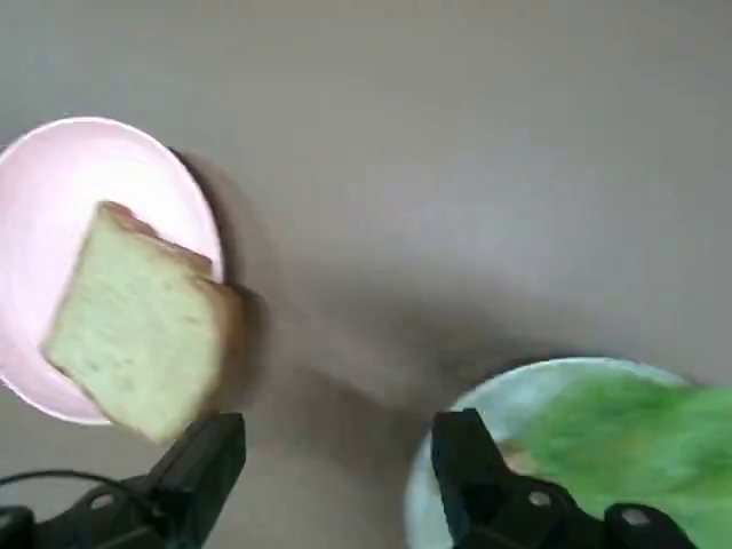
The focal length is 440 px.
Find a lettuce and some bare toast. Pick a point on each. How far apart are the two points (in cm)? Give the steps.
Lettuce: pixel (623, 427), depth ≈ 21.8 cm
Bare toast: pixel (135, 321), depth ≈ 26.1 cm
Offset across the image ≈ 27.0 cm
Depth offset = 26.1 - 21.8 = 4.3 cm
Straight-line distance = √(offset across the image² + depth offset²) = √(27.0² + 4.3²) = 27.3 cm
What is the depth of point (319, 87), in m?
0.276
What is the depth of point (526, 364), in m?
0.256
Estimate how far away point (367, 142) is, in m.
0.271
